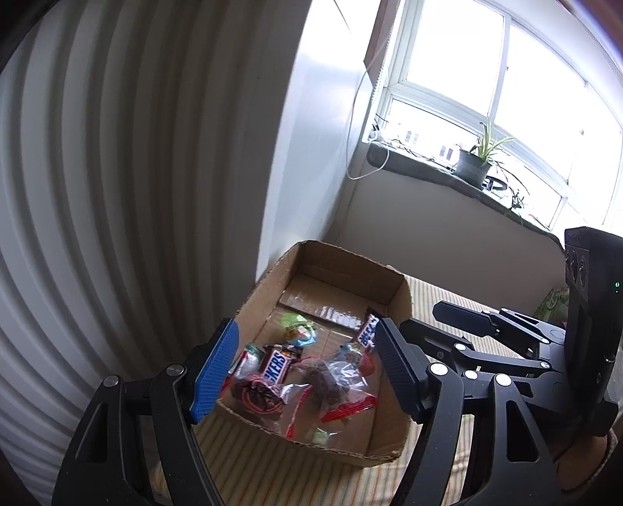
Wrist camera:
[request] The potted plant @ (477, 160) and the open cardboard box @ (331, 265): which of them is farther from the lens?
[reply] potted plant
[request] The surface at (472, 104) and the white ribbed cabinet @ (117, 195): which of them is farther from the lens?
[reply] surface at (472, 104)
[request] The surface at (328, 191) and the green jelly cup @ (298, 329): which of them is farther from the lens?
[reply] surface at (328, 191)
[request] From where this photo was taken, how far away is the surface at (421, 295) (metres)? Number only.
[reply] 0.400
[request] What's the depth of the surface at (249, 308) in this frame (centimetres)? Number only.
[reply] 22.5
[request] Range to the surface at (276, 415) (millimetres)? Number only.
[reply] 160
